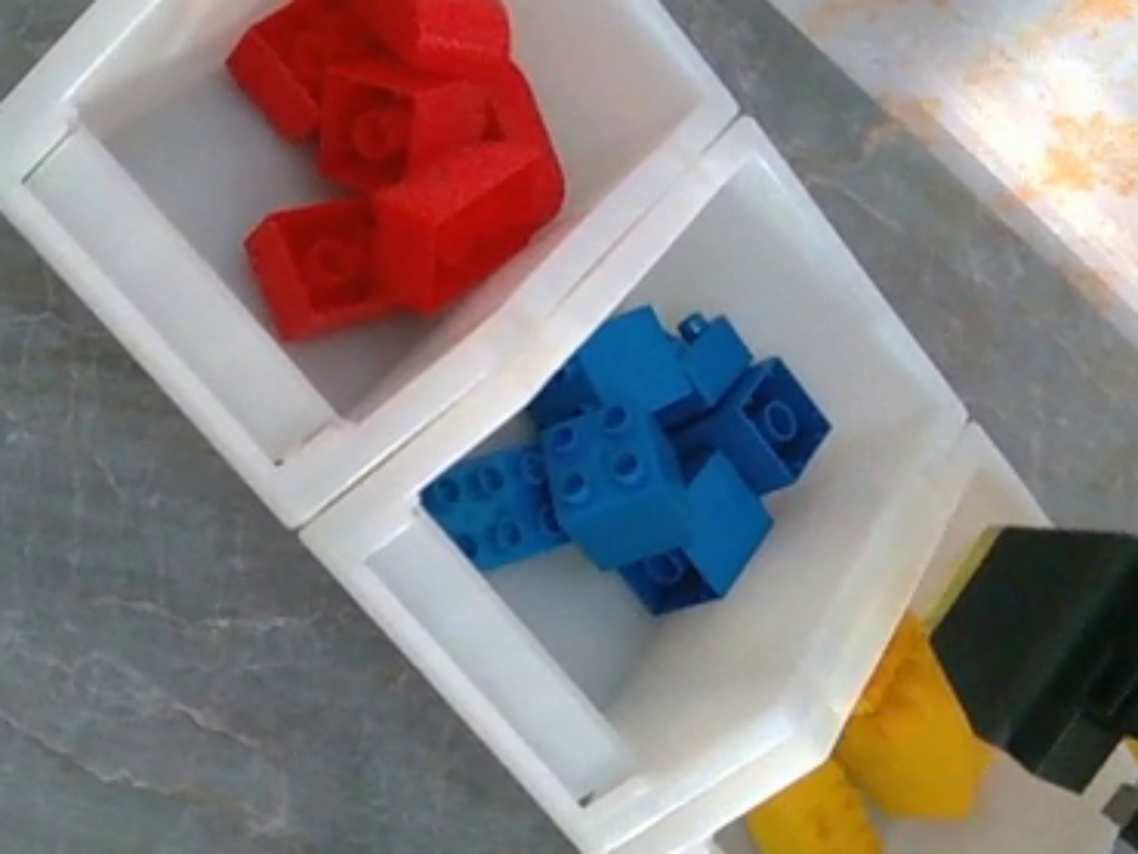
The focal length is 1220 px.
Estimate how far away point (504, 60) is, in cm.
34.5
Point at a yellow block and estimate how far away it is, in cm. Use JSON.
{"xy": [815, 840], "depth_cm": 38.5}
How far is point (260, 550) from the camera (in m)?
0.330
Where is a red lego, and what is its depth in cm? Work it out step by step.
Pixel: (393, 115)
Endpoints: (320, 121), (483, 131)
Size in the image = sqrt((483 - 320)^2 + (131 - 121)^2) = 163 px
Actual size ≈ 4.7 cm
Depth = focal length * actual size / size in the image = 1220 * 4.7 / 163 = 35.2 cm
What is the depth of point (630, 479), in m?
0.334
